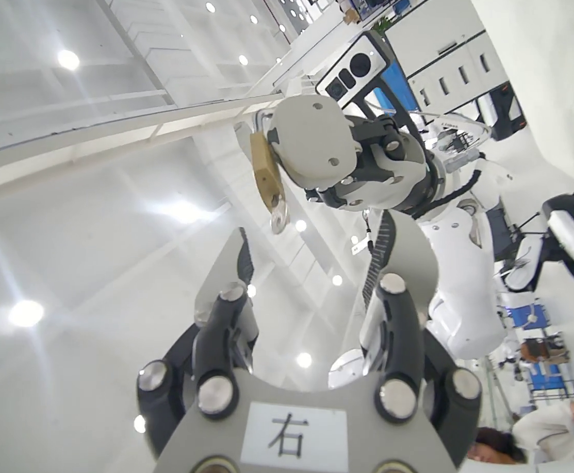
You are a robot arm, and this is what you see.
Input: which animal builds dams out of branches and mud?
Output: the beaver
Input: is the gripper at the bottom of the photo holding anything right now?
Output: no, its two fingers are open with nothing between them.
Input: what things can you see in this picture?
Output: there's a gripper with a white label, another robot arm holding a brass-coloured item, white cabinets, ceiling lights and some blue things in the background.
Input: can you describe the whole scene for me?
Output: it's a bright indoor space with a white ceiling and lots of round lights, seen at a tilted angle. an open two-fingered gripper with a chinese character on its label is in front, and another robot arm with a small brass-coloured item is beyond it. white cabinets and other equipment are off to the right.
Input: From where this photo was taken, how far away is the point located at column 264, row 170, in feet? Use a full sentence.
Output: The camera sees the point located at column 264, row 170 at a depth of 0.4 feet.
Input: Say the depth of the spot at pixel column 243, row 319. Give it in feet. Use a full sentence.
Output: The estimated depth of the spot at pixel column 243, row 319 from the camera is 0.3 feet.
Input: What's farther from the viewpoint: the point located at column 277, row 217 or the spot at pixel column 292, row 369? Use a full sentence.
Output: Out of the point located at column 277, row 217 and the spot at pixel column 292, row 369, the one further from the camera is the spot at pixel column 292, row 369.
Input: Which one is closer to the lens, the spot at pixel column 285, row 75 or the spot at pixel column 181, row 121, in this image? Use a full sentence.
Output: Of the spot at pixel column 285, row 75 and the spot at pixel column 181, row 121, the one in front from the camera's view is the spot at pixel column 181, row 121.
